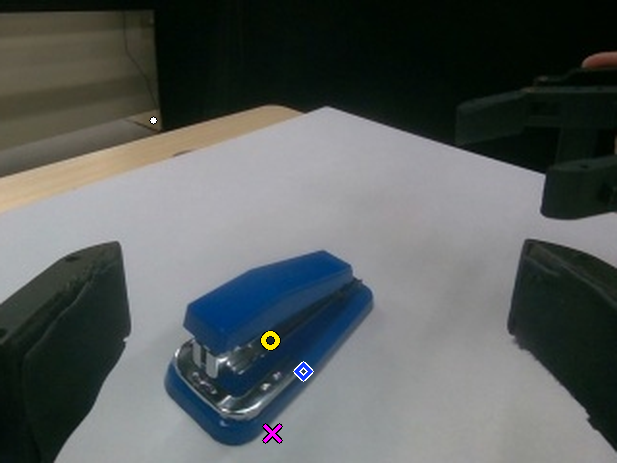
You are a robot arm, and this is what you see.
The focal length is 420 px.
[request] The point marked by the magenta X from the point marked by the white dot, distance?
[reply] around 177.2 cm
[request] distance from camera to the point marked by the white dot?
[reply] around 174.3 cm
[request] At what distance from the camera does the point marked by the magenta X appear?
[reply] around 19.5 cm
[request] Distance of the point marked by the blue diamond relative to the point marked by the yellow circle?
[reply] around 2.5 cm
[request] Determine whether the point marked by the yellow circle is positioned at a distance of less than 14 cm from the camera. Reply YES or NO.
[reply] NO
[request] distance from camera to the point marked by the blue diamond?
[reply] around 21.5 cm
